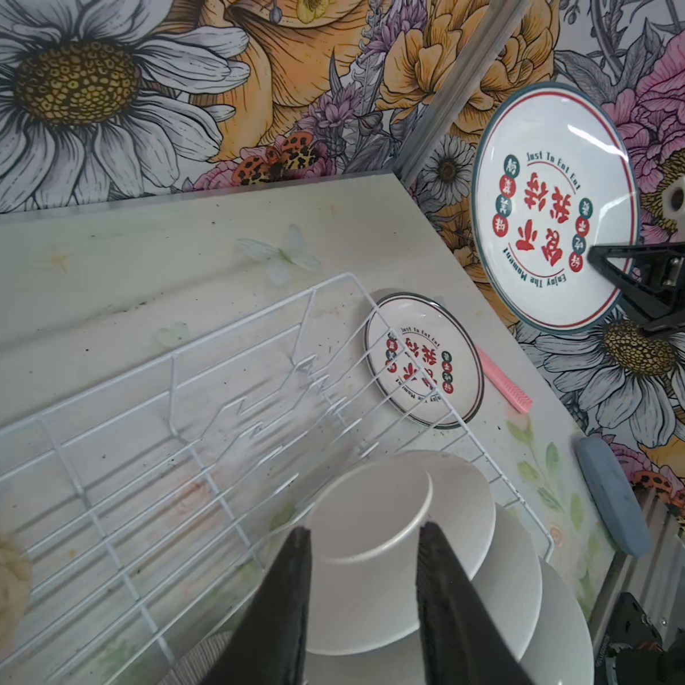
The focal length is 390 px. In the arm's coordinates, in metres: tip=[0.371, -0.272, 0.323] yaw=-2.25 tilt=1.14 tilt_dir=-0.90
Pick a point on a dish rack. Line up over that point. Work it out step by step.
Dish rack: at (149, 488)
Going straight down, the gripper lands at: (200, 607)
Gap right in the image ≈ -0.061 m
Gap up in the image ≈ 0.082 m
Image right, in the arm's axes = (cos(yaw), sin(yaw)) = (cos(-2.25), sin(-2.25)) = (-0.628, -0.778)
Image up, in the arm's axes = (-sin(yaw), cos(yaw)) = (0.778, -0.628)
Move = gap right × image right + gap up × image up = -0.061 × (-0.628, -0.778) + 0.082 × (0.778, -0.628) = (0.102, -0.004) m
Target = tip + move = (0.371, -0.272) + (0.102, -0.004) = (0.473, -0.276) m
Length of the move = √(0.102² + (-0.004)²) = 0.102 m
Lined up before moving (within 0.02 m)? 0.102 ≥ 0.02, so no
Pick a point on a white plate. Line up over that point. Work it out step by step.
White plate: at (557, 662)
Going straight down, the gripper lands at: (200, 607)
Gap right in the image ≈ 0.209 m
Gap up in the image ≈ -0.032 m
Image right, in the arm's axes = (cos(yaw), sin(yaw)) = (cos(-2.25), sin(-2.25)) = (-0.628, -0.778)
Image up, in the arm's axes = (-sin(yaw), cos(yaw)) = (0.778, -0.628)
Move = gap right × image right + gap up × image up = 0.209 × (-0.628, -0.778) + (-0.032) × (0.778, -0.628) = (-0.156, -0.143) m
Target = tip + move = (0.371, -0.272) + (-0.156, -0.143) = (0.215, -0.415) m
Length of the move = √((-0.156)² + (-0.143)²) = 0.212 m
Lined up before moving (within 0.02 m)? 0.212 ≥ 0.02, so no
